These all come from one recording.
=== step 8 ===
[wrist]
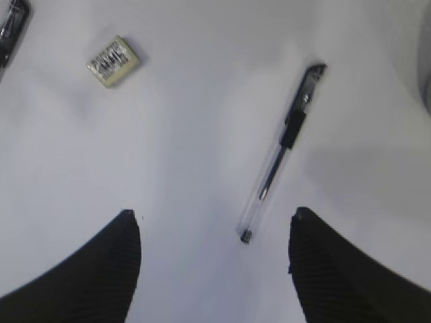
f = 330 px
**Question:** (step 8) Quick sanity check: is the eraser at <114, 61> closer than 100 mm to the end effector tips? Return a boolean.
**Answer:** false

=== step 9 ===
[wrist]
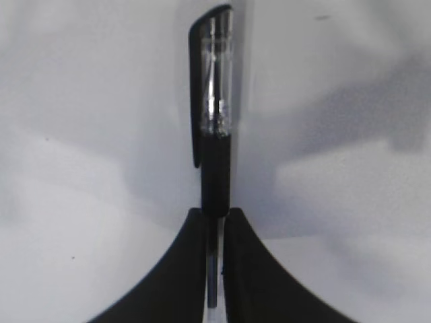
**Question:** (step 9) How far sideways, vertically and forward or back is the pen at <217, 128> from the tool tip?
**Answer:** 1 mm to the right, then 36 mm up, then 3 mm back

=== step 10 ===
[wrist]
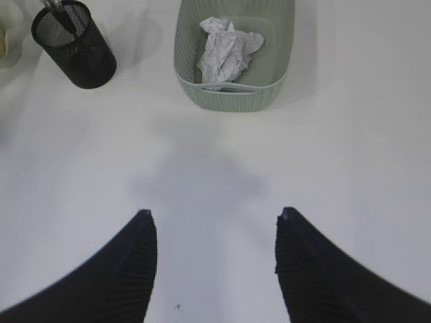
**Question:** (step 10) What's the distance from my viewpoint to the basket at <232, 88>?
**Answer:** ~441 mm

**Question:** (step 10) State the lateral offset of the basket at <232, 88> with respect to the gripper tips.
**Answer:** 31 mm to the right

